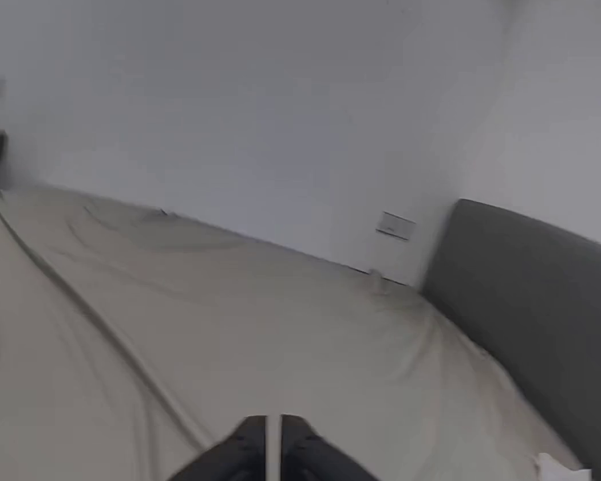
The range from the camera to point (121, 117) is 125.8 cm.
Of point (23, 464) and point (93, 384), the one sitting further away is point (93, 384).
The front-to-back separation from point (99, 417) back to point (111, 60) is 86.6 cm.
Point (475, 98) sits 141.7 cm from the camera.
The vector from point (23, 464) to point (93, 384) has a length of 16.9 cm.
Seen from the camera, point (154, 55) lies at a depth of 121.2 cm.
